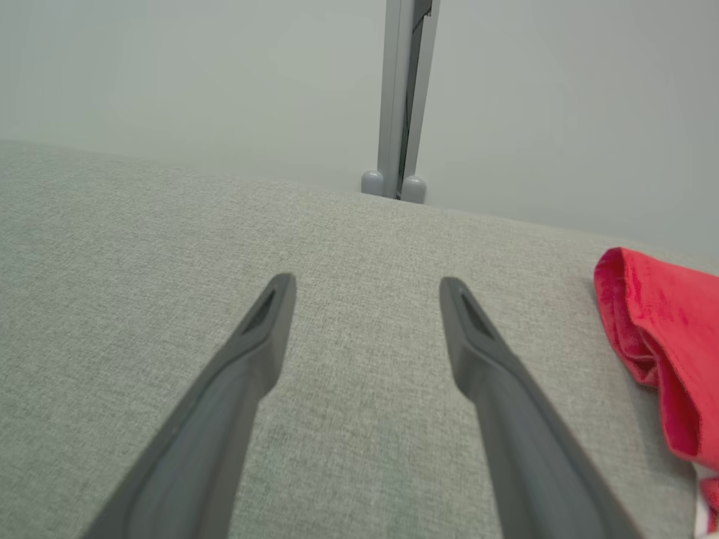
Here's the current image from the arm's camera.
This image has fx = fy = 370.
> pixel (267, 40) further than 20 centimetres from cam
Yes.
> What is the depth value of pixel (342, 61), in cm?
50.1 centimetres.
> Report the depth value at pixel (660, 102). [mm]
421 millimetres.
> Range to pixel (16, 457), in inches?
5.7 inches.
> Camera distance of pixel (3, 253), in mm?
239 millimetres.
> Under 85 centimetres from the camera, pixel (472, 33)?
Yes.
